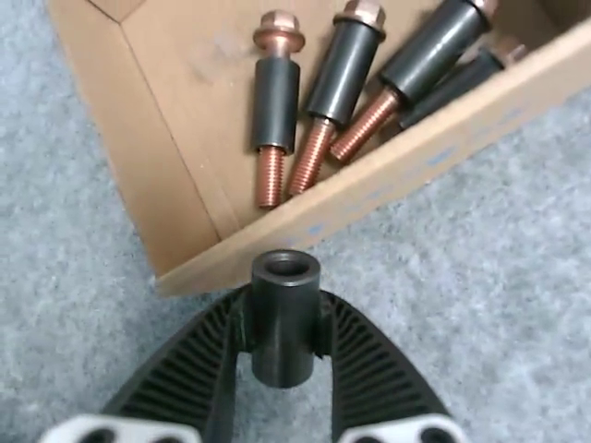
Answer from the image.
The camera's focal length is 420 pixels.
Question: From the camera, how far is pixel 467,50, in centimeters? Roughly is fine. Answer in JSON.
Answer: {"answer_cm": 14}

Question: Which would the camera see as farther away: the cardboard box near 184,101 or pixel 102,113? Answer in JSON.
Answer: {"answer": "cardboard box near 184,101"}

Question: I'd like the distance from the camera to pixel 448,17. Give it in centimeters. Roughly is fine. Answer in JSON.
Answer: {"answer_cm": 14}

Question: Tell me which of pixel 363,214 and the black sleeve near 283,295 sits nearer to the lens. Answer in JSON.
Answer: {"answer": "black sleeve near 283,295"}

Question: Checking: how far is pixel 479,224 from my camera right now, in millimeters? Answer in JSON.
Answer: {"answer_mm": 143}

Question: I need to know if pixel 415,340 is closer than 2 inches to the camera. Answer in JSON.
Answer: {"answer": false}

